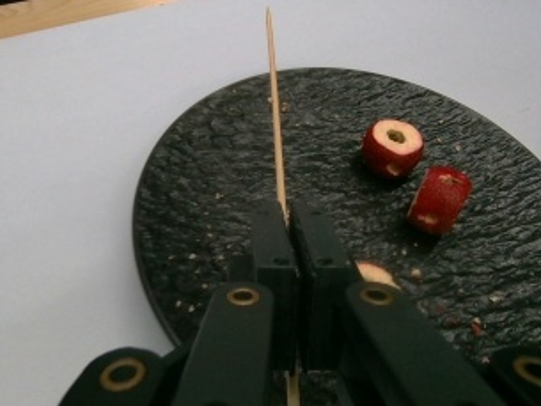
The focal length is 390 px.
Jaw opening for the fruit at [392, 140]? 2.9 centimetres
Give me the depth of the fruit at [392, 140]. 19.5 centimetres
What's the range from the camera to the black plate at [511, 270]? 17.2 centimetres
